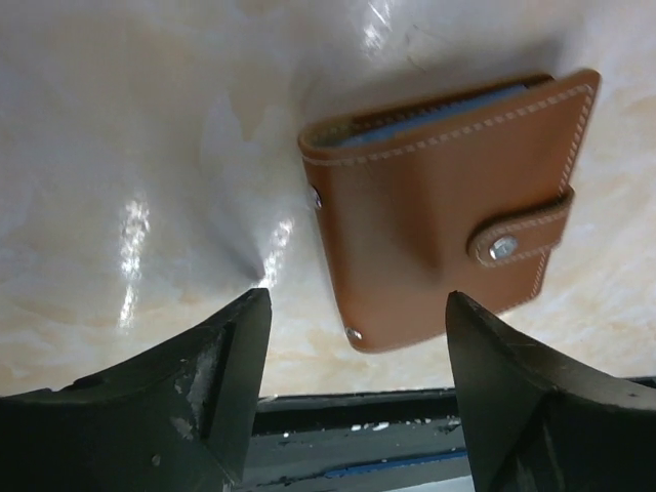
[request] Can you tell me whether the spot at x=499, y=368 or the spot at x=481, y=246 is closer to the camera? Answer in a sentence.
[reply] That would be the spot at x=499, y=368.
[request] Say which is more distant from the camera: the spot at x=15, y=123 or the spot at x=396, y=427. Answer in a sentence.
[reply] My answer is the spot at x=396, y=427.
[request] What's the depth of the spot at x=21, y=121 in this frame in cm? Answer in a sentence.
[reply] I'd say 9.8 cm.
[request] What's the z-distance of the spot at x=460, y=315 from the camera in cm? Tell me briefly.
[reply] Depth: 12.4 cm.
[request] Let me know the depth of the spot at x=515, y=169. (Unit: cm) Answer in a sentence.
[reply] The depth is 12.1 cm.
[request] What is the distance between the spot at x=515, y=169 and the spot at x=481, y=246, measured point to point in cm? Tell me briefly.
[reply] Roughly 2.8 cm.
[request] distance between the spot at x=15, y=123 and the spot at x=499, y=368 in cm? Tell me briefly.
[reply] 11.5 cm
